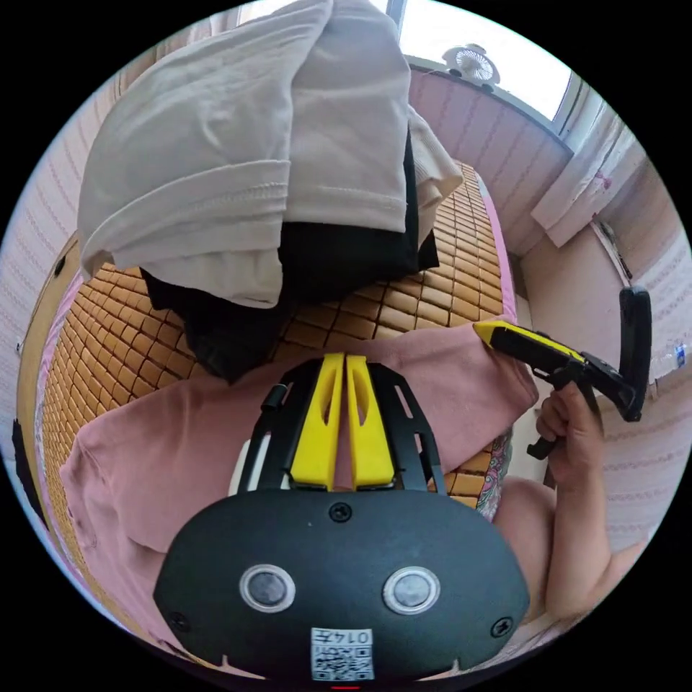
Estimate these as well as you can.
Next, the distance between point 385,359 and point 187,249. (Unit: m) 0.18
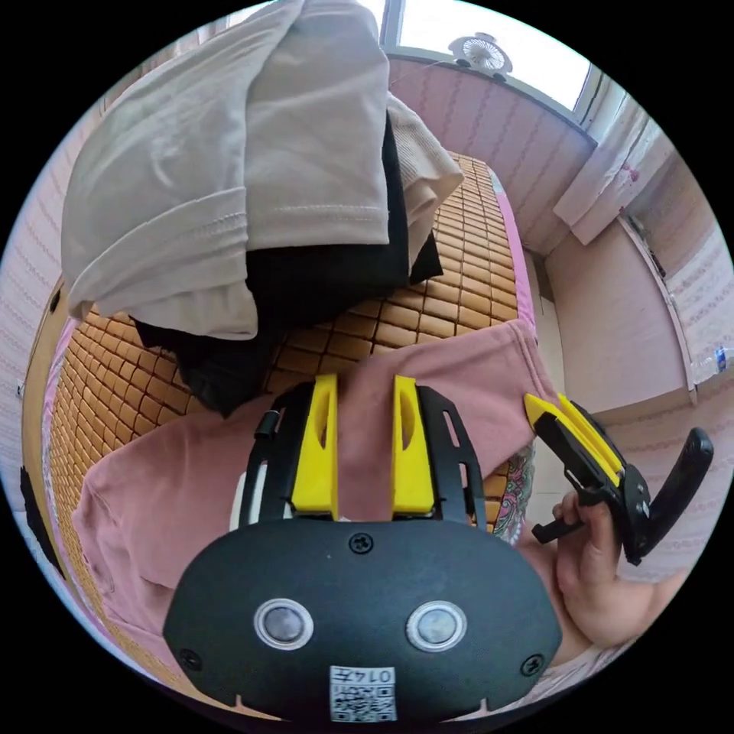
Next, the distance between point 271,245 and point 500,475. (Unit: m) 0.26
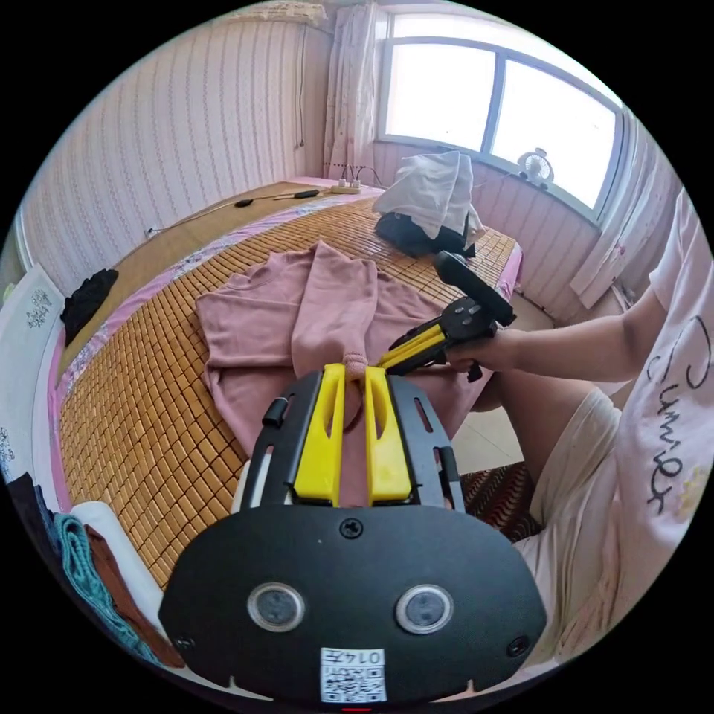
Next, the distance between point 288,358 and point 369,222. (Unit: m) 0.77
